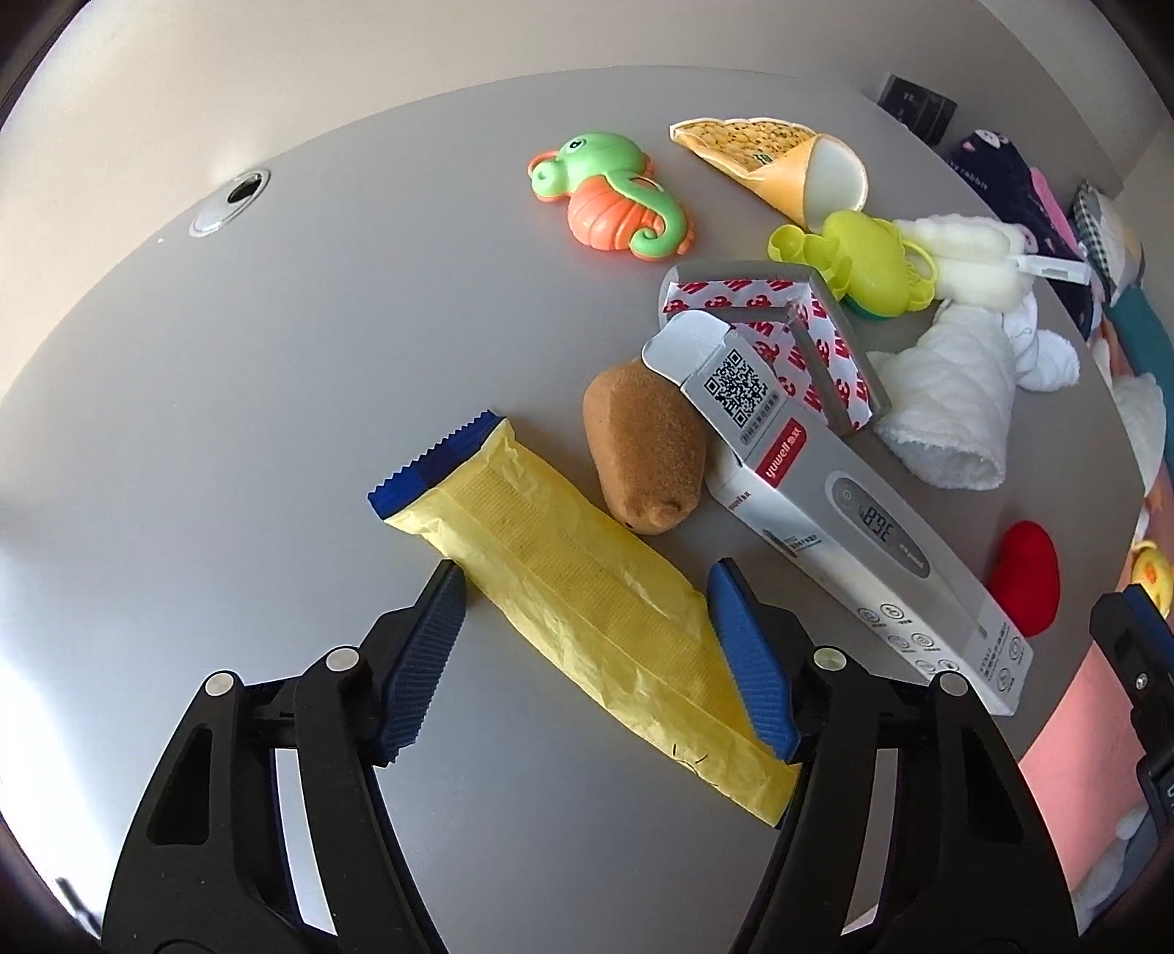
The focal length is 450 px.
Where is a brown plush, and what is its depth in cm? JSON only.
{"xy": [646, 435], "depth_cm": 10.4}
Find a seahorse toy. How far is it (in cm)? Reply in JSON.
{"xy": [617, 210], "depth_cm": 14.8}
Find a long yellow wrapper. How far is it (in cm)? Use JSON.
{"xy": [596, 601], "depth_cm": 10.6}
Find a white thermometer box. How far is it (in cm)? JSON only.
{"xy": [792, 481], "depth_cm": 10.9}
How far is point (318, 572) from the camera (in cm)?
11.9
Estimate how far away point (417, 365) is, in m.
0.144
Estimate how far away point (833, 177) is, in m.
0.158
